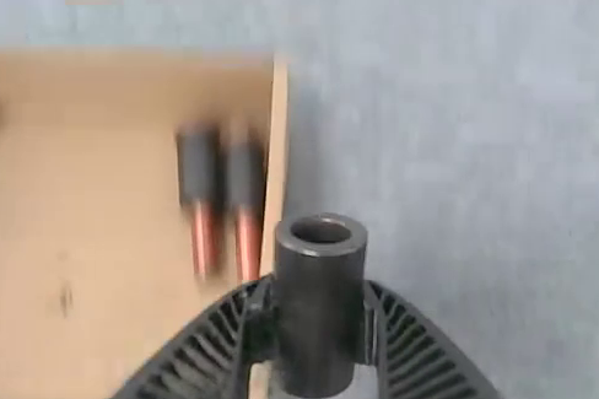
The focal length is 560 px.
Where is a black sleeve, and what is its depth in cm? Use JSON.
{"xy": [319, 275], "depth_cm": 11.2}
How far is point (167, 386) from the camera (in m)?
0.094
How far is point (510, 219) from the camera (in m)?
0.299
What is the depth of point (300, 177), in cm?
30.2
